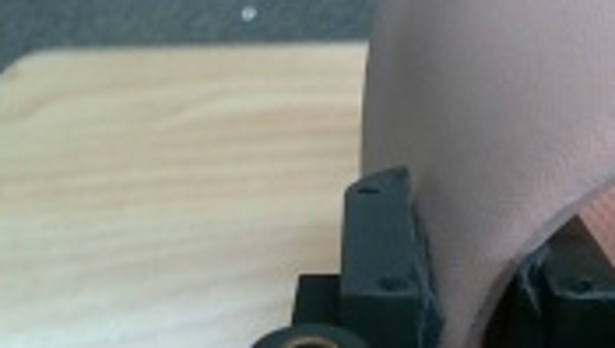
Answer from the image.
Input: How far does the spot at pixel (335,58) sit from the desk at (156,209) in m? Digits only.
Output: 0.109
Input: Distance of the desk at (156,209) from the lens in m? Digits only.
Output: 0.319
Input: Report the depth value at the spot at pixel (198,251). (in m) Digits only.
Output: 0.313
